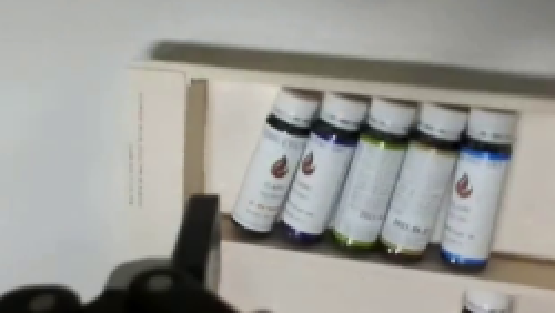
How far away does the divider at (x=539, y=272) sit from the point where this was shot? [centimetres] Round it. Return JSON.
{"result_cm": 33}
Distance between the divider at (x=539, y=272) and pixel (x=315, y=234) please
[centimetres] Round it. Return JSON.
{"result_cm": 11}
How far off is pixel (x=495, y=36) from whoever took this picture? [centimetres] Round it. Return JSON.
{"result_cm": 32}
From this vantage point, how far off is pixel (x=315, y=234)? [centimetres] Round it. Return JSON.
{"result_cm": 34}
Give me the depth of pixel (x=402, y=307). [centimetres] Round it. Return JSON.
{"result_cm": 36}
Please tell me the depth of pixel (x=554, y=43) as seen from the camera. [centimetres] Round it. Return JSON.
{"result_cm": 31}
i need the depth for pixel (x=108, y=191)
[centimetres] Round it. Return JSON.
{"result_cm": 39}
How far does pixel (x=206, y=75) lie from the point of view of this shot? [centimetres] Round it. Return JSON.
{"result_cm": 34}
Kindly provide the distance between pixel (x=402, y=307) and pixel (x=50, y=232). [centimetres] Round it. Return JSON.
{"result_cm": 21}
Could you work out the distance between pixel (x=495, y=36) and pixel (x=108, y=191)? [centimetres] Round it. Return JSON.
{"result_cm": 23}
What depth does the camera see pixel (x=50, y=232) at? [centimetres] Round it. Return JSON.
{"result_cm": 41}
